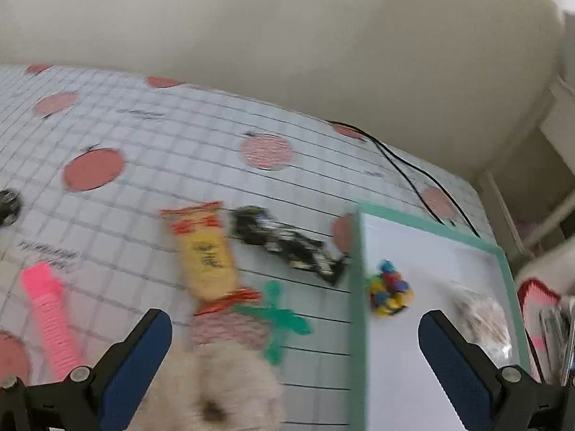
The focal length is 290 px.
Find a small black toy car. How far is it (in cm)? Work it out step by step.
Location: (256, 226)
Opposite edges: (232, 214), (343, 271)
Size in the image = √((343 - 232)² + (271 - 214)²) = 125 px
Real size ≈ 10.4 cm
Depth = focal length · real size / size in the image = 290 · 10.4 / 125 = 24.1 cm
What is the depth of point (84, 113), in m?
0.291
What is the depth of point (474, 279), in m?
0.315
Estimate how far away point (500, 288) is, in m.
0.311
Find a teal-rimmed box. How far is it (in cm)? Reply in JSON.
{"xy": [359, 304], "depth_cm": 22.9}
